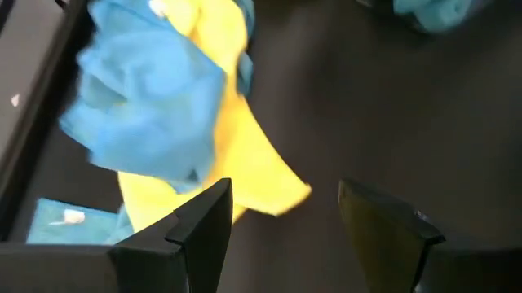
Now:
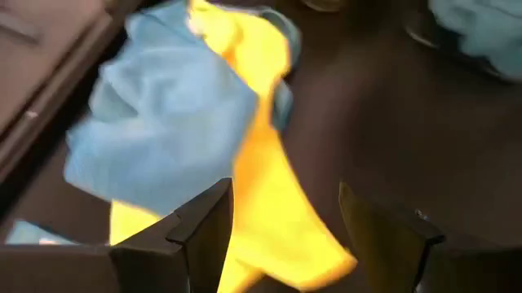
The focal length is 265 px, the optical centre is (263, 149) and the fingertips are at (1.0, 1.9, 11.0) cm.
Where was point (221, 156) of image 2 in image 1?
[203, 128]
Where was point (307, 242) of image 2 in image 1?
[276, 180]
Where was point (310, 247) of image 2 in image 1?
[278, 185]
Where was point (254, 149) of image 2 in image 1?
[227, 115]
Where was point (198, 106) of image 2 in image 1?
[177, 88]
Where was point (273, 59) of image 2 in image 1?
[234, 36]
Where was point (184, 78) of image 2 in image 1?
[158, 61]
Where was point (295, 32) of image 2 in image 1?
[249, 3]
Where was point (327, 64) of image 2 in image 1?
[281, 31]
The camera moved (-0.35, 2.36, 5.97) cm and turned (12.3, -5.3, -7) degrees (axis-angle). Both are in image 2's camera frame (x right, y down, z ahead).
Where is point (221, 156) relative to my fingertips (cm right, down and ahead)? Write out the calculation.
Match in image 1: (203, 128)
Lens distortion: small
With the camera's turn undone = (203, 128) rotated by (-12.3, 5.3, 7) degrees = (228, 179)
Disparity in y = 179 - 156 = 23 px
Pixels from centre = 179 - 149 = 30 px
Depth = (focal length * move down - pixels from centre * move ahead) / disparity = (265 * 2.36 - 30 * 5.97) / 23 = (625.4 - 179.1) / 23 = 446.3 / 23 = 19.4 cm
Right of the camera = (x - centre x) * depth / focal length = (221 - 263) * 19.4 / 265 = -3.1 cm
Down from the camera = (y - centre y) * depth / focal length = (156 - 149) * 19.4 / 265 = 0.5 cm
Offset = (right, down, depth) - fingertips = (-3.1, 0.5, 19.4) - (1.0, 1.9, 11.0) = (-4.1, -1.4, 8.4) cm
If I closed now, would that point be between the fingertips? no
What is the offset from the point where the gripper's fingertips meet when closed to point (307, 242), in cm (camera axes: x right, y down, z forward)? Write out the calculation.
Match in image 1: (276, 180)
Lens distortion: small
With the camera's turn undone = (276, 180) rotated by (-12.3, 5.3, 7) degrees = (294, 244)
Disparity in x = 294 - 307 = -13 px
Pixels from centre = 294 - 263 = 31 px
Depth = (focal length * move right - pixels from centre * move ahead) / disparity = (265 * (-0.35) - 31 * 5.97) / (-13) = (-92.75 - 185.07) / (-13) = -277.82 / (-13) = 21.4 cm
Right of the camera = (x - centre x) * depth / focal length = (307 - 263) * 21.4 / 265 = 3.6 cm
Down from the camera = (y - centre y) * depth / focal length = (242 - 149) * 21.4 / 265 = 7.5 cm
Offset = (right, down, depth) - fingertips = (3.6, 7.5, 21.4) - (1.0, 1.9, 11.0) = (2.6, 5.6, 10.4) cm
If I closed now, would that point be between the fingertips? no
